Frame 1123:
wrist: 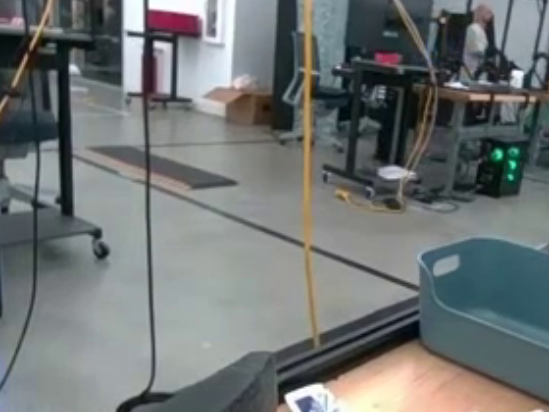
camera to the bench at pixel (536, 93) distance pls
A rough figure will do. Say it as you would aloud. four hundred seventeen centimetres
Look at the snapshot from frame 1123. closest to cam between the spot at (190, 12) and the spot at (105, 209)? the spot at (105, 209)
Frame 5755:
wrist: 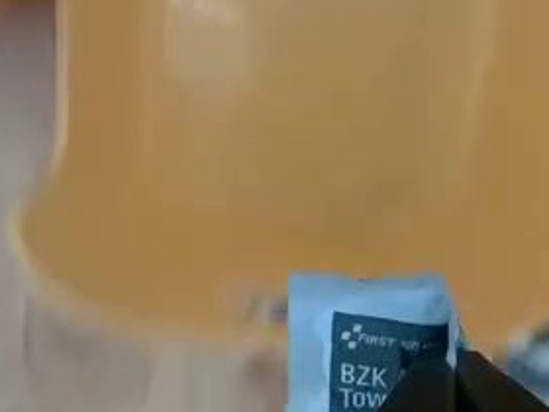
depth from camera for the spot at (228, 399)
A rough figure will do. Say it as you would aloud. twenty-five centimetres
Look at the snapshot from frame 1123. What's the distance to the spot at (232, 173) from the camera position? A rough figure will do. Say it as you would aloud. four hundred forty centimetres
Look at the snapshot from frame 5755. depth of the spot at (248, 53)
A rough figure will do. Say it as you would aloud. twenty-two centimetres
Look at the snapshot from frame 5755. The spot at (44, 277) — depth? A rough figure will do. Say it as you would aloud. sixteen centimetres
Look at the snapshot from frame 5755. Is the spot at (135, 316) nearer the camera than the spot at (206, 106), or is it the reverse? the spot at (135, 316)
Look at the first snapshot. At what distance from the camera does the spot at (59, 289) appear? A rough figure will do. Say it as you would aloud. two hundred sixty-three centimetres
